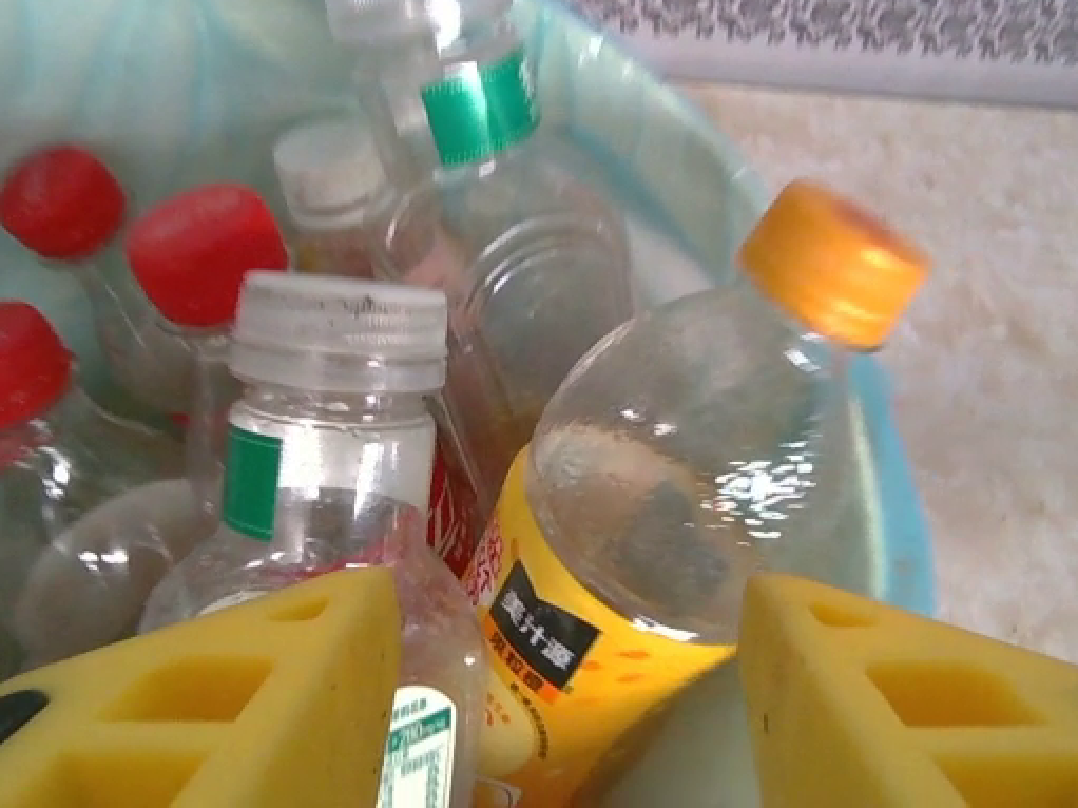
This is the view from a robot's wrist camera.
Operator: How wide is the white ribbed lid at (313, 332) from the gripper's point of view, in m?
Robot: 0.020 m.
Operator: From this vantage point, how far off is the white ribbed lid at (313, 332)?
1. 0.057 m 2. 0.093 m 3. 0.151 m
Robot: 3.
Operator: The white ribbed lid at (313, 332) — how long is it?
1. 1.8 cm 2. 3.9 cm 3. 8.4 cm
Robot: 2.
